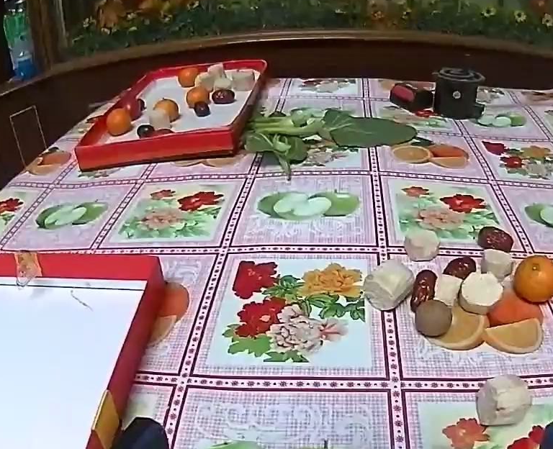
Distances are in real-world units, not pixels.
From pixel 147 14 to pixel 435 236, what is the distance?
1.13 meters

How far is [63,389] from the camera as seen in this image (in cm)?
20.5

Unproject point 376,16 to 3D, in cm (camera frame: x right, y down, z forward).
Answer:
(24.2, -56.9, 108.7)

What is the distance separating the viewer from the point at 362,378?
201mm

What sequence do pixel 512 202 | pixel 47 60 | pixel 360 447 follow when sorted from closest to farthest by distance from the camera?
pixel 360 447
pixel 512 202
pixel 47 60

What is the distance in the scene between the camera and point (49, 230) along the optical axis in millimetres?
348

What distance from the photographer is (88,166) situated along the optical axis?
0.43 meters

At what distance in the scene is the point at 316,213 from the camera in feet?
1.06

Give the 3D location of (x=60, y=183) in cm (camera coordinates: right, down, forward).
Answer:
(-22.2, -4.8, 41.8)

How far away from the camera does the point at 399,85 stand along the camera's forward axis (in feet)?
1.71

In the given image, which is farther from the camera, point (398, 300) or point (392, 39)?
point (392, 39)

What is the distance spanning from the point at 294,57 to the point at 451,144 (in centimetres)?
77.5

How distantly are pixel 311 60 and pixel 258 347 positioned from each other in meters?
1.01

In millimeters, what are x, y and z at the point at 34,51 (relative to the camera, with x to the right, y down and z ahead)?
(-731, -530, 1108)

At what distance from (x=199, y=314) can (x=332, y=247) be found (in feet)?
0.32

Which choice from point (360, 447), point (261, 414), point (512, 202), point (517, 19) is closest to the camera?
point (360, 447)

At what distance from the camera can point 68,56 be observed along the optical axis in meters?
1.17

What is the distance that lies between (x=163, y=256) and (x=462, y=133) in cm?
33.6

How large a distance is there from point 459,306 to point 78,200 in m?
0.33

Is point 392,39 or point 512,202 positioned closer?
point 512,202

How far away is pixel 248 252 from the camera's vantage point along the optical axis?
0.961ft

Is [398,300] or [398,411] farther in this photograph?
[398,300]

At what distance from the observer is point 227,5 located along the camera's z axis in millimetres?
1119
